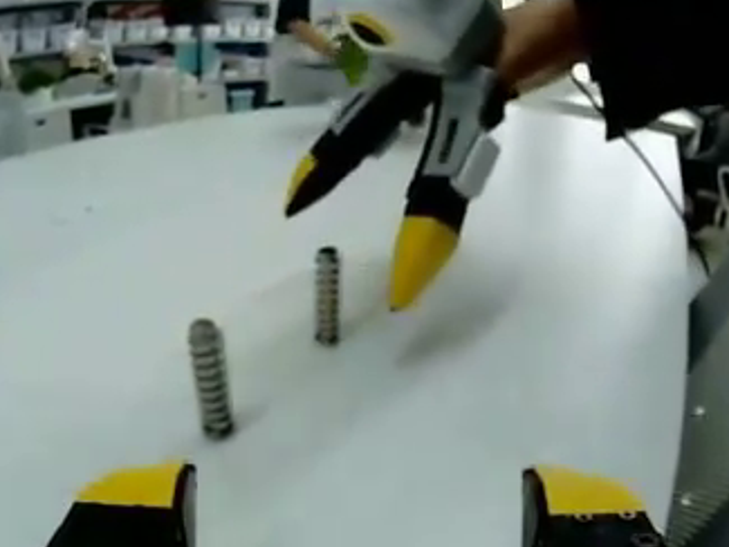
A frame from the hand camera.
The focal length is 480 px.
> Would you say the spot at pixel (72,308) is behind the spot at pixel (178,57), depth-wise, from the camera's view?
no
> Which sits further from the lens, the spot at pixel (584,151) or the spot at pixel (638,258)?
spot at pixel (584,151)
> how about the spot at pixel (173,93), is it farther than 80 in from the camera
yes
